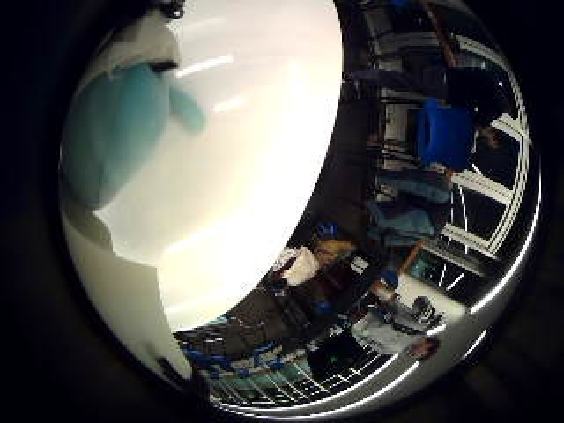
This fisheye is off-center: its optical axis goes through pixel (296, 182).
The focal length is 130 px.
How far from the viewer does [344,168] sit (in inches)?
52.97

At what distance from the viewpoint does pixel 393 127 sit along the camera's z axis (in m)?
1.635

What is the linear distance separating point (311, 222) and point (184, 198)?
4.161 ft

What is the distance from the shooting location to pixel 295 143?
14.3cm

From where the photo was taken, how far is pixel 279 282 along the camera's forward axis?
0.954m

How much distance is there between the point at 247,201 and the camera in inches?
5.18

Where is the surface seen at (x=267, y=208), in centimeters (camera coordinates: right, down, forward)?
(-3.6, 3.3, 14.7)

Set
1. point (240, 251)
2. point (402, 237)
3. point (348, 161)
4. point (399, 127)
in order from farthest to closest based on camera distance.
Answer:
1. point (399, 127)
2. point (348, 161)
3. point (402, 237)
4. point (240, 251)

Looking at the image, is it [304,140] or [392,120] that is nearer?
[304,140]

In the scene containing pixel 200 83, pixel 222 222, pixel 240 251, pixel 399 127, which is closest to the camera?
pixel 200 83

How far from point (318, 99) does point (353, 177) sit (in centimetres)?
149.2

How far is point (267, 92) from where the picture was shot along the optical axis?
0.358 feet

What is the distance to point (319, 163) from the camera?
17.1 cm

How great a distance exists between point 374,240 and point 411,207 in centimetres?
46.2

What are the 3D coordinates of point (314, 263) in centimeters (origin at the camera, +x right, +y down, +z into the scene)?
(14.4, 73.9, 103.1)

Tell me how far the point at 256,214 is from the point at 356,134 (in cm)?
148.0

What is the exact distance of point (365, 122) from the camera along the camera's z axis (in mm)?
1374

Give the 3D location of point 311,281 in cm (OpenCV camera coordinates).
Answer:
(14.0, 111.7, 121.2)

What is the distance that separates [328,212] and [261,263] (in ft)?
4.291

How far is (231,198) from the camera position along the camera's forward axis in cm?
12.1

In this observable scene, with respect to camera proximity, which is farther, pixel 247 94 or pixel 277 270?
pixel 277 270

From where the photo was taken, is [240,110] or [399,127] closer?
[240,110]

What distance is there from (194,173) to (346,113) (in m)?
1.370
